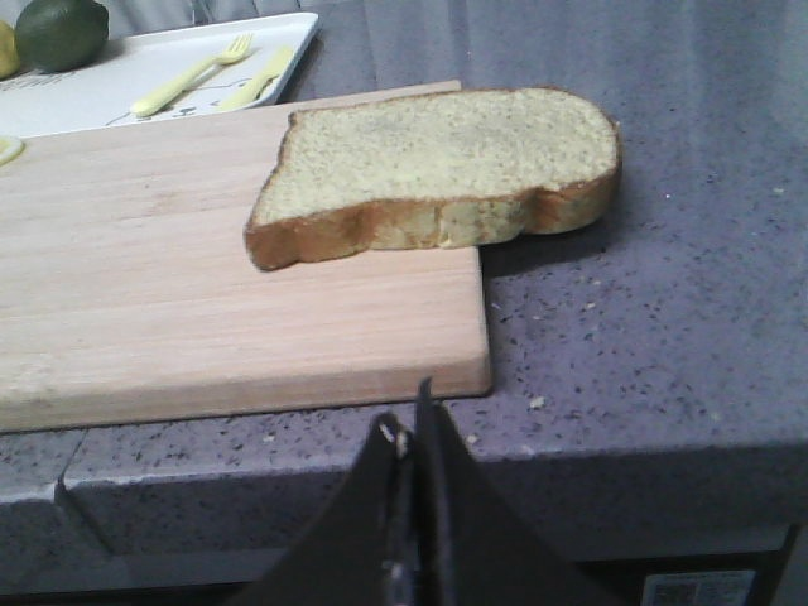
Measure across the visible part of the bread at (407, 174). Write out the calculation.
Actual size ~ 13.9 cm
Edges: (261, 192), (619, 149)
Size in the image = sqrt((619 - 261)**2 + (192 - 149)**2) = 361 px
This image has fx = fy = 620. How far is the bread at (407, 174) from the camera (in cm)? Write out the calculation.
Distance from the camera = focal length * actual size / size in the image = 620 * 13.9 / 361 = 23.9 cm
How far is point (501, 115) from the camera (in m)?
0.274
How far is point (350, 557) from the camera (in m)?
0.070
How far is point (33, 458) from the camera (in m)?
0.192
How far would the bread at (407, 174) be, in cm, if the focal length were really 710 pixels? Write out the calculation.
Distance from the camera = focal length * actual size / size in the image = 710 * 13.9 / 361 = 27.3 cm
